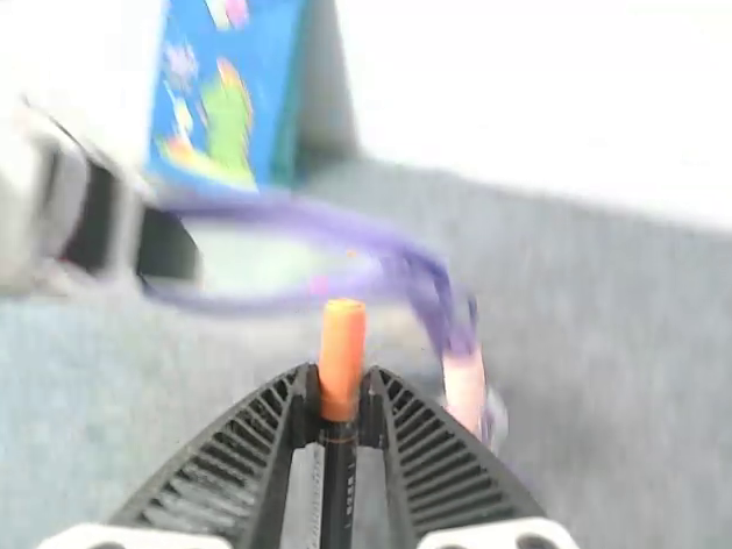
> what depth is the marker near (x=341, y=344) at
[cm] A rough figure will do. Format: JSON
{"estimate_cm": 12}
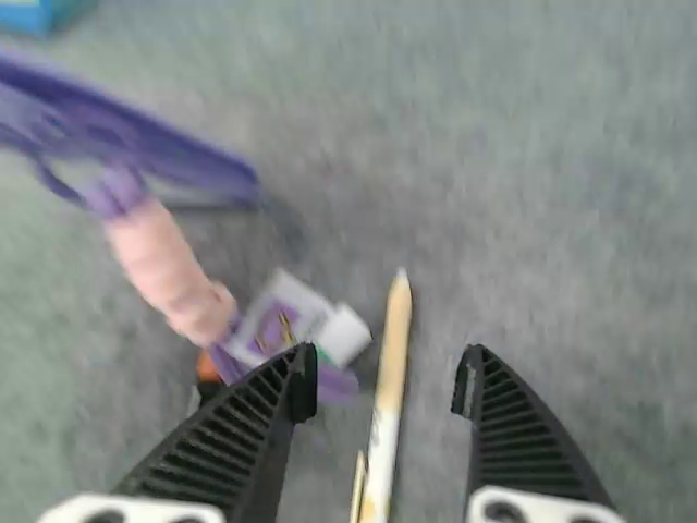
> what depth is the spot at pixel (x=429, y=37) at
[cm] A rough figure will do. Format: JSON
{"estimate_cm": 33}
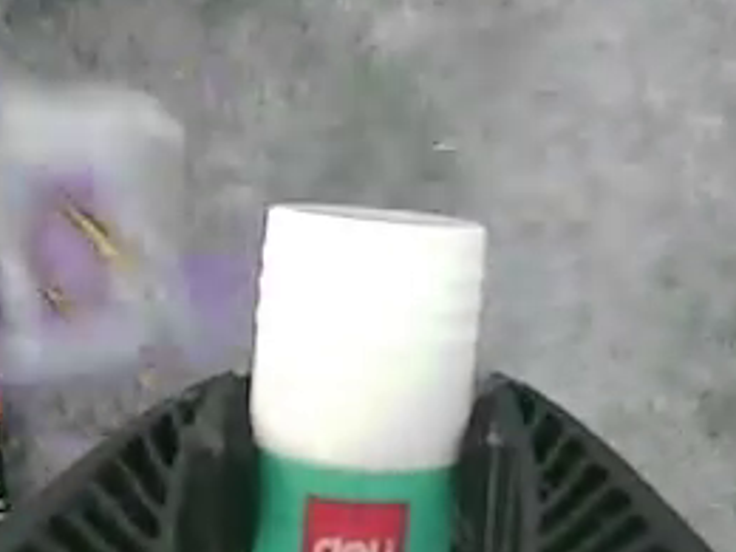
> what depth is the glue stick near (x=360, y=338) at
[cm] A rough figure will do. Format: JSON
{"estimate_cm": 12}
